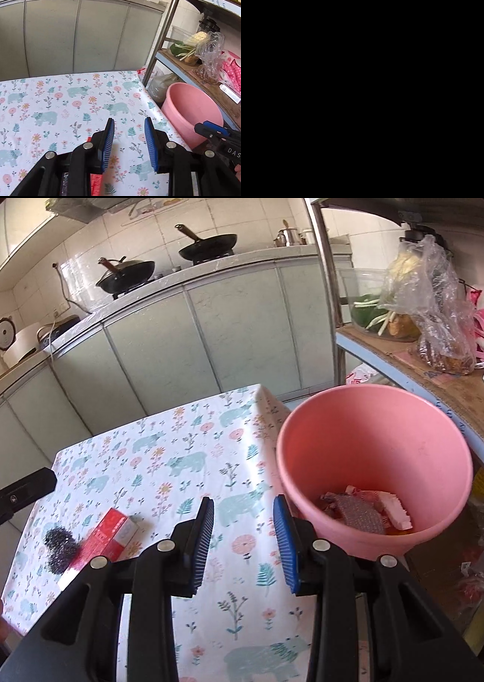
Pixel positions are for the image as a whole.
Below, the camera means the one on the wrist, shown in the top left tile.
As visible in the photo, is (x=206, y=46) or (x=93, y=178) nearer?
(x=93, y=178)

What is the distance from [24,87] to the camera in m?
0.292

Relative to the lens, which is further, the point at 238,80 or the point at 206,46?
the point at 238,80

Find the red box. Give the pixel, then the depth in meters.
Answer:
[96, 187], 0.162 meters

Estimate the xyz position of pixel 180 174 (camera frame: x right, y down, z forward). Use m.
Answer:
(0.031, 0.041, 0.054)

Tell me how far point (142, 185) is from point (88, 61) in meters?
1.033

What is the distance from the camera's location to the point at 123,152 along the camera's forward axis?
0.803 feet

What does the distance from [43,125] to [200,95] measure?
20.39 inches

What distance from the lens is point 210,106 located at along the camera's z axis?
401mm

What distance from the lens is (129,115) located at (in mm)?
321

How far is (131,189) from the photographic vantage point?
18.7 cm

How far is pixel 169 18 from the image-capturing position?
544 mm

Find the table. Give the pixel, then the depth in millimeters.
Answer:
[47, 105], 280 millimeters

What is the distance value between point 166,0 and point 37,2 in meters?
1.113

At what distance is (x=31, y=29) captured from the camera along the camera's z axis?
63.2 centimetres

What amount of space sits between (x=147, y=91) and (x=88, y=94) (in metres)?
0.178

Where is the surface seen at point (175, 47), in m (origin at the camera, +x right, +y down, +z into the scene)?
(0.277, -0.252, 0.571)

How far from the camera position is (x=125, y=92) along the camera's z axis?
382mm

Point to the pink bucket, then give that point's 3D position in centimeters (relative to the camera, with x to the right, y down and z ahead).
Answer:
[191, 112], at (29.2, 6.3, 47.2)

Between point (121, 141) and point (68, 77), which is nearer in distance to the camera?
point (121, 141)
